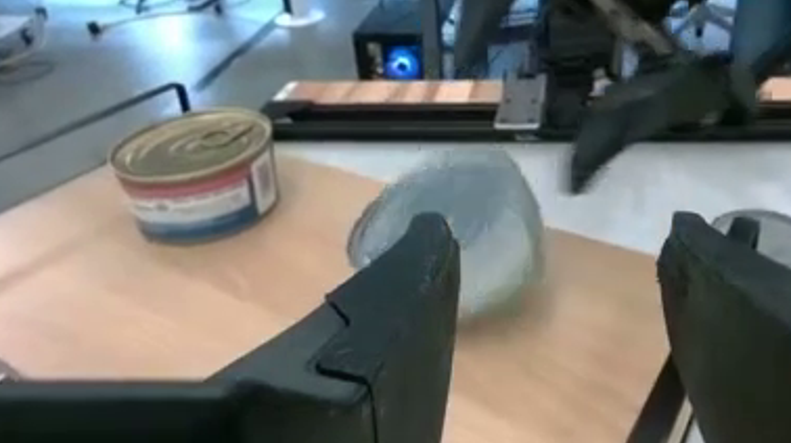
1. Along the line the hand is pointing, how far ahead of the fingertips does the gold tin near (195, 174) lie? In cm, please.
22.1 cm
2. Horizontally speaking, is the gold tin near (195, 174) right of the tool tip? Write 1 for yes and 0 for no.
0
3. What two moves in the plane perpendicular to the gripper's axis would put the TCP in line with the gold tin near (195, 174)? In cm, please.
left 16.4 cm; down 8.3 cm
